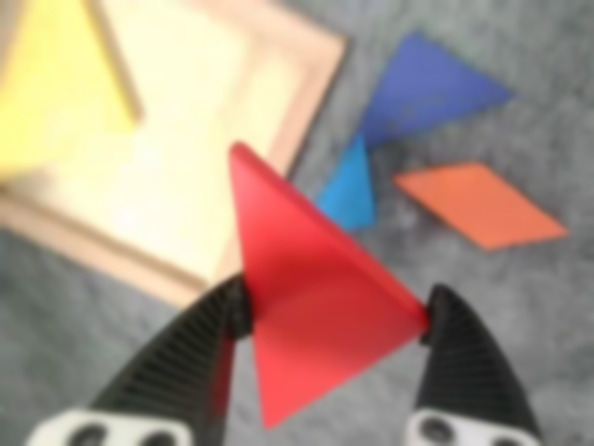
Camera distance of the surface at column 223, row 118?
About 0.169 meters
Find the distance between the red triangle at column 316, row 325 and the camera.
About 0.116 meters
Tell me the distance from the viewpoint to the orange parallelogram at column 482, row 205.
About 0.167 meters
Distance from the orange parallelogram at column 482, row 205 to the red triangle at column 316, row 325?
About 0.091 meters
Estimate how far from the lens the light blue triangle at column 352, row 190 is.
About 0.165 meters
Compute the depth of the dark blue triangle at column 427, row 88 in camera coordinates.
About 0.159 meters
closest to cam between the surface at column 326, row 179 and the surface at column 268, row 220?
The surface at column 268, row 220
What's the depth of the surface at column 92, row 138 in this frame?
About 0.171 meters
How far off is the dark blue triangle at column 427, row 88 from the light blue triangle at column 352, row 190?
About 0.048 meters
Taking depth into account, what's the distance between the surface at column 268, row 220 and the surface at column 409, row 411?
About 0.142 meters
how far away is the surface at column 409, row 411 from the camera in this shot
About 0.197 meters
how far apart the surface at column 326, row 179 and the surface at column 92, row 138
About 0.097 meters
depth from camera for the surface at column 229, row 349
About 0.106 meters
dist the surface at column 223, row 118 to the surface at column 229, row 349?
About 0.098 meters
